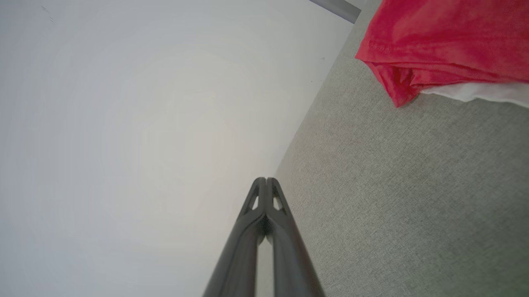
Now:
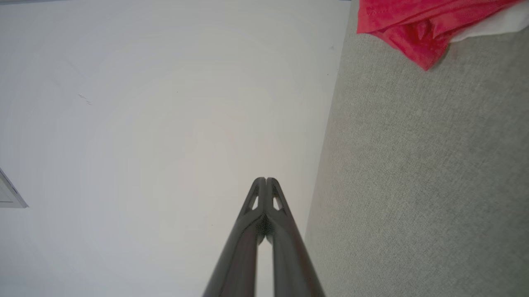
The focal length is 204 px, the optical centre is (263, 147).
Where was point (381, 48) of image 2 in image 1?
[367, 76]
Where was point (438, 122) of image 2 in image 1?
[392, 149]
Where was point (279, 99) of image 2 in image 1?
[262, 89]
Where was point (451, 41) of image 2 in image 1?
[421, 92]
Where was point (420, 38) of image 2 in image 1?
[400, 81]
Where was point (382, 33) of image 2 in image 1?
[374, 65]
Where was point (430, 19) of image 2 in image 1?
[413, 69]
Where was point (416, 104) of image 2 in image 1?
[380, 131]
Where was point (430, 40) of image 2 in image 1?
[407, 85]
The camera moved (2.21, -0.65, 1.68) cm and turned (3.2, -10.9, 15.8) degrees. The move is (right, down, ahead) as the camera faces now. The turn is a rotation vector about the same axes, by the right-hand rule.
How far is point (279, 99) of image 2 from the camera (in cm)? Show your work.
Same point in image 1: (262, 89)
Lens distortion: small
Without the rotation = (262, 89) rotated by (-3.2, 10.9, -15.8) degrees = (286, 98)
Disparity in x = 286 − 279 = 7 px, too small to triangulate
Depth ≈ 56.4 cm
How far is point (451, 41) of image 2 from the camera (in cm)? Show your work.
Same point in image 1: (421, 92)
Lens distortion: too large to triangulate
Depth ≈ 12.7 cm
